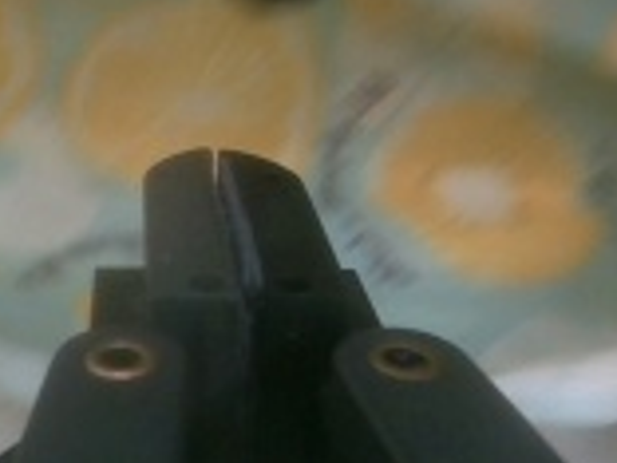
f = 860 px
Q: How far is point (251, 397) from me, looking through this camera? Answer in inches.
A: 3.1 in
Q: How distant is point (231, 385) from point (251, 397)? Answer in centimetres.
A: 0.2 cm
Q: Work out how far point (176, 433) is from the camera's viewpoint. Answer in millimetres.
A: 62 mm
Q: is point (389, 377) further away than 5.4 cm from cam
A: Yes
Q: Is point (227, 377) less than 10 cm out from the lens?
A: Yes
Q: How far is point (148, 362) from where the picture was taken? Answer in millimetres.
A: 69 mm
